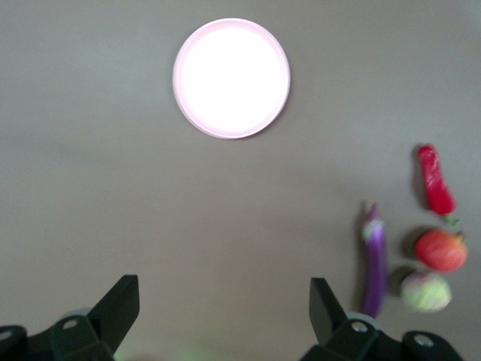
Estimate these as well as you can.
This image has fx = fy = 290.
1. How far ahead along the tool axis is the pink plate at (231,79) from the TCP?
37.1 cm
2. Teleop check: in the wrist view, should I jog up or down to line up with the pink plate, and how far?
21.5 cm up
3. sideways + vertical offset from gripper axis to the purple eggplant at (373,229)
25.0 cm right, 5.5 cm down
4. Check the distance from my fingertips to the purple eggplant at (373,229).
44.7 cm
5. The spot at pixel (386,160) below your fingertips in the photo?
no
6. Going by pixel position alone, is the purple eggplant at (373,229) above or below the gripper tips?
above
